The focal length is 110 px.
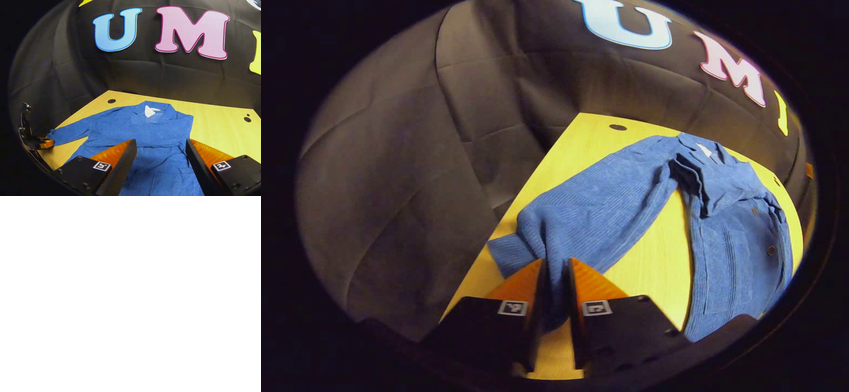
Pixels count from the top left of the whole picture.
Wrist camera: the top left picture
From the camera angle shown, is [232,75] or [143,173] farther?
[232,75]

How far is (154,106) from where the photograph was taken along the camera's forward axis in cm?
57.2

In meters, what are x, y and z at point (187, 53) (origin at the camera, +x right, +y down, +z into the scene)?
(0.258, -0.249, 0.400)

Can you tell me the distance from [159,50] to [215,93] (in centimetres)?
42.7

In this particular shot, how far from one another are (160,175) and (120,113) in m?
0.39

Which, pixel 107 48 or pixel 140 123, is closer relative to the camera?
pixel 140 123

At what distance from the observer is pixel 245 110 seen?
1.146 ft

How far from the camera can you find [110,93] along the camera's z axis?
0.82 m

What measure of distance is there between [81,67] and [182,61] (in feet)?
2.53

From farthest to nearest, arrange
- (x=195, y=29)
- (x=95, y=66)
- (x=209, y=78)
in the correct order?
1. (x=95, y=66)
2. (x=209, y=78)
3. (x=195, y=29)

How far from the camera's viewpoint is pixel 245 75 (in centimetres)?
27.0

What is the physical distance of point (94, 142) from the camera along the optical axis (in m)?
0.36

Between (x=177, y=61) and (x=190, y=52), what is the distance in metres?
0.09

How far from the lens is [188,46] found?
0.37 m

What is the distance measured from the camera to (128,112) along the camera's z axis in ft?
1.83

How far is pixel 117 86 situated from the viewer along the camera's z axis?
78.3cm

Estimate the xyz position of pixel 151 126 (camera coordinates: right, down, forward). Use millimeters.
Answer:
(86, 138, 422)
